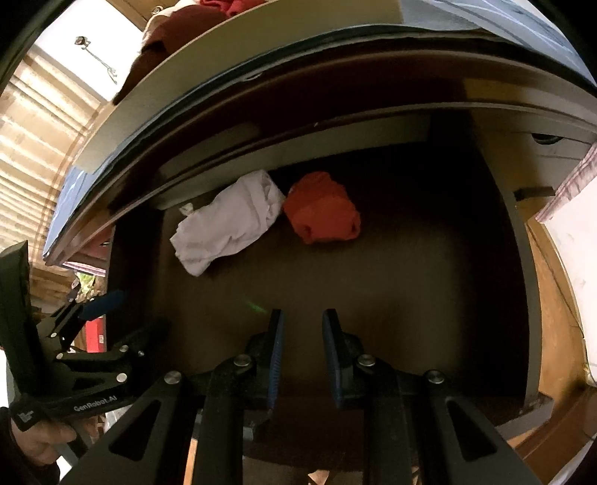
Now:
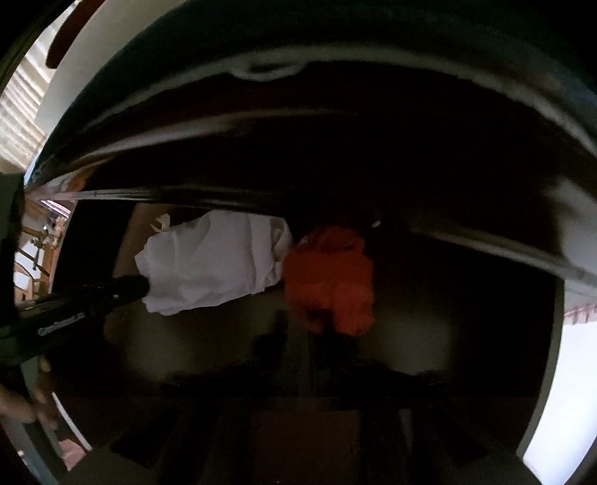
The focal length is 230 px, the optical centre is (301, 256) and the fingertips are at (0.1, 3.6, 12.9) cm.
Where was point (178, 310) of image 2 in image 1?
[209, 262]
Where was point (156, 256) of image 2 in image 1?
[186, 232]
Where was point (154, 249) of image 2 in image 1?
[184, 228]
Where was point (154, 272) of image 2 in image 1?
[186, 243]
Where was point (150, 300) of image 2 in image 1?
[187, 262]
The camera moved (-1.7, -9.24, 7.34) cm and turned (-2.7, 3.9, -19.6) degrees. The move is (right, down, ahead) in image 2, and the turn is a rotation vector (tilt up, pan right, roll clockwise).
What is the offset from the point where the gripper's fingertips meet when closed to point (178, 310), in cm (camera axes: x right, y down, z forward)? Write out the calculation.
In image 1: (209, 262)
Lens distortion: too large to triangulate
Depth by eye ≈ 15.3 cm
Right of the camera ≈ -9.3 cm
Down from the camera ≈ 4.1 cm
Offset = (right, down, depth) − fingertips = (-9.3, 4.1, 15.3) − (0.1, 3.6, 12.9) = (-9.4, 0.5, 2.4) cm
Between the fingers? no
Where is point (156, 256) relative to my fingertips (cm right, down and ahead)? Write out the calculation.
In image 1: (186, 232)
Lens distortion: too large to triangulate
Depth by eye ≈ 15.4 cm
Right of the camera ≈ -11.3 cm
Down from the camera ≈ 0.0 cm
Offset = (right, down, depth) − fingertips = (-11.3, 0.0, 15.4) − (0.1, 3.6, 12.9) = (-11.4, -3.6, 2.5) cm
Between the fingers? no
